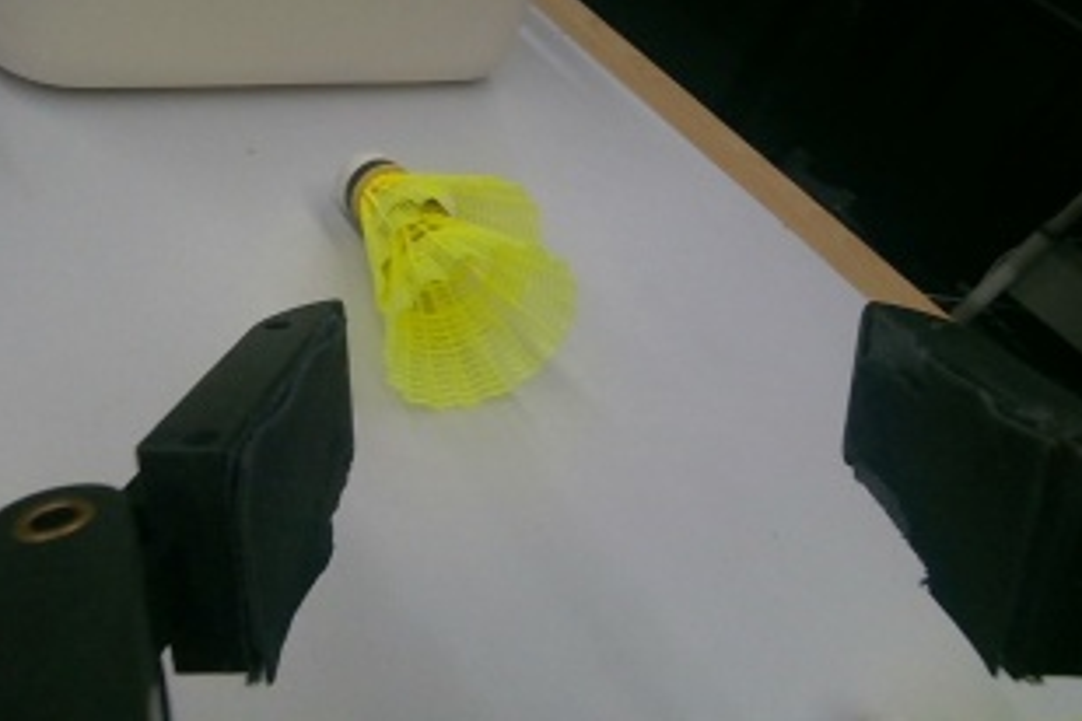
Please work out how wide the yellow plastic shuttlecock @ (477, 292) is. (Unit: inches) Roughly is fine.
Answer:
2 inches
Could you estimate how far the yellow plastic shuttlecock @ (477, 292) is from the camera in inches? Roughly is fine.
Answer:
11 inches
